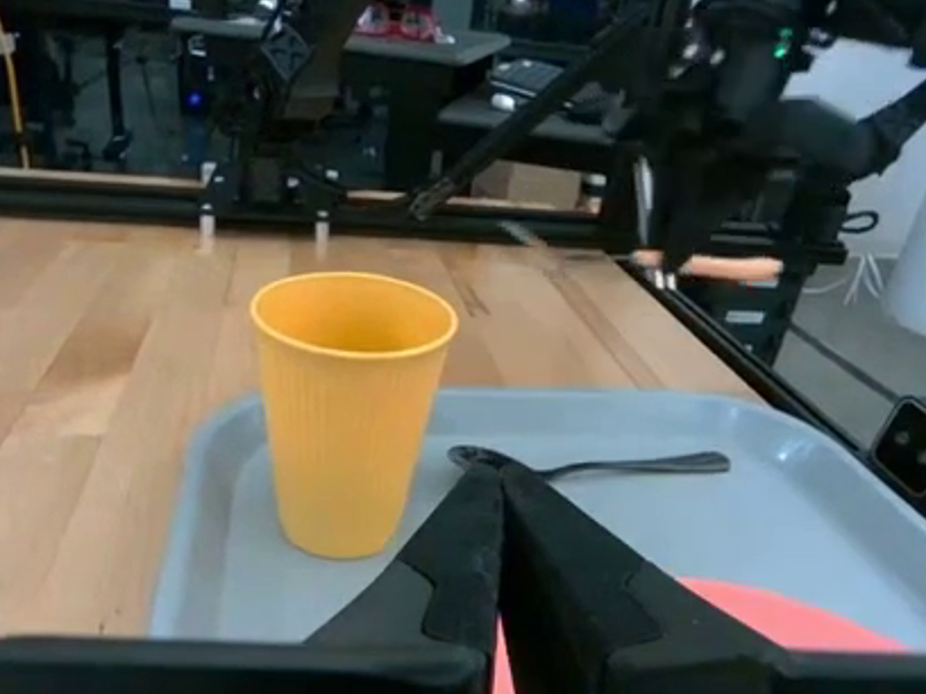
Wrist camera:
[INFO] the cup near (357,329) from gripper fingertips: 22.4 centimetres
[INFO] sideways move to the dark spoon near (670,466): Right by 12.5 centimetres
[INFO] forward reach from the gripper tips to the dark spoon near (670,466): 27.0 centimetres
